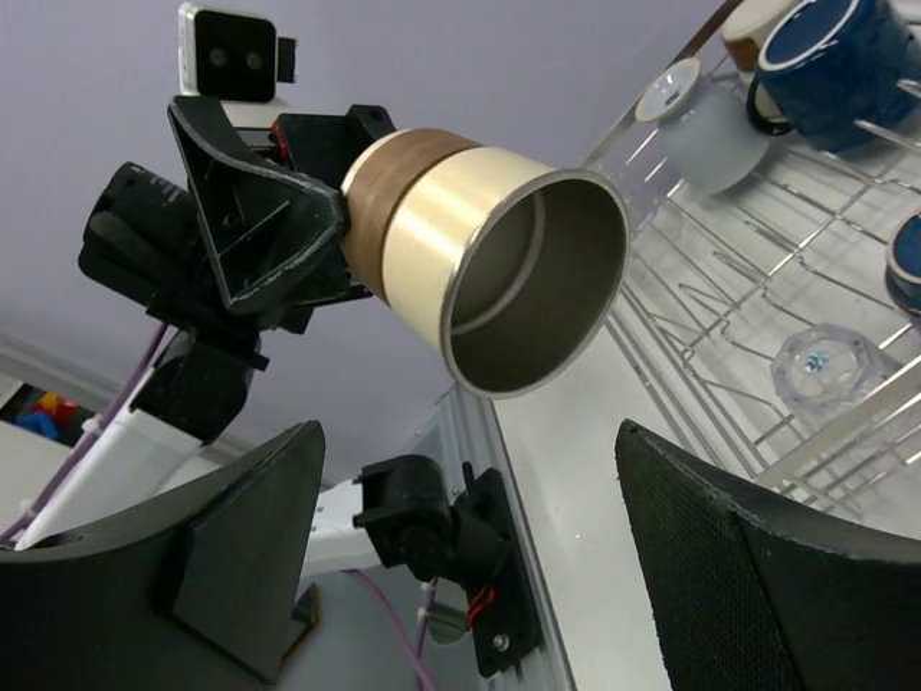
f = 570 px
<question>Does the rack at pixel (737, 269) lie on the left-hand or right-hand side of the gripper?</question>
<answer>Right.</answer>
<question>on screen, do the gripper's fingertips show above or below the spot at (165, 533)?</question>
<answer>The gripper's fingertips appear above the spot at (165, 533) in the camera image.</answer>
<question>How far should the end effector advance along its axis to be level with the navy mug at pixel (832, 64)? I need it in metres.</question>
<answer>0.31 metres from the fingertips.</answer>
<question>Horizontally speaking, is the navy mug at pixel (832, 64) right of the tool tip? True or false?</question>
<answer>True</answer>
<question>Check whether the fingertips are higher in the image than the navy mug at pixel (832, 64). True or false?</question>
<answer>False.</answer>
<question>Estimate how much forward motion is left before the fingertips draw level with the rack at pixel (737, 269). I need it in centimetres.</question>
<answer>28 centimetres.</answer>
